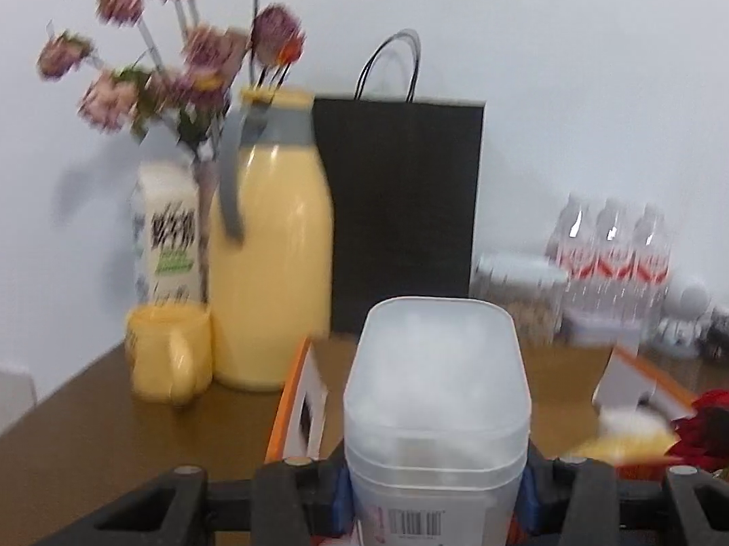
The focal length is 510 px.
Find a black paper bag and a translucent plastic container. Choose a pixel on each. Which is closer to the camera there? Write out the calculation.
Black paper bag: pixel (400, 165), depth: about 60.8 cm
Translucent plastic container: pixel (434, 400), depth: about 10.5 cm
Comparison: 10.5 < 60.8
Answer: translucent plastic container
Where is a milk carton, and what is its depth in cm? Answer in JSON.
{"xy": [167, 195], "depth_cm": 53.2}
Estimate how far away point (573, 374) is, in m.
0.527
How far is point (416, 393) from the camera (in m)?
0.107
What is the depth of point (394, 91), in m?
0.682
